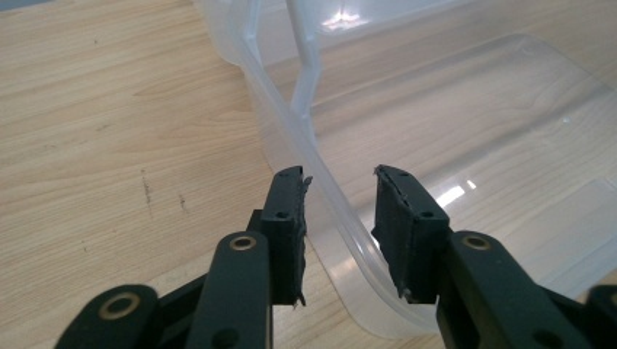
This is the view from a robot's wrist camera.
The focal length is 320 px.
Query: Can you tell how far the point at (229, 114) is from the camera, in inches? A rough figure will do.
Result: Roughly 10 in from the viewpoint.
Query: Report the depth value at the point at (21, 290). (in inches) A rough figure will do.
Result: 7 in, roughly.
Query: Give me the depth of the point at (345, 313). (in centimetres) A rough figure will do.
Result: Close to 18 cm.
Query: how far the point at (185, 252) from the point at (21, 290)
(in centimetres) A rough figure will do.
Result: Somewhere around 9 cm.
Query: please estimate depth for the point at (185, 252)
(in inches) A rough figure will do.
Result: I'd estimate 8 in.
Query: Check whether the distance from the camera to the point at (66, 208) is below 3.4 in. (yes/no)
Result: No
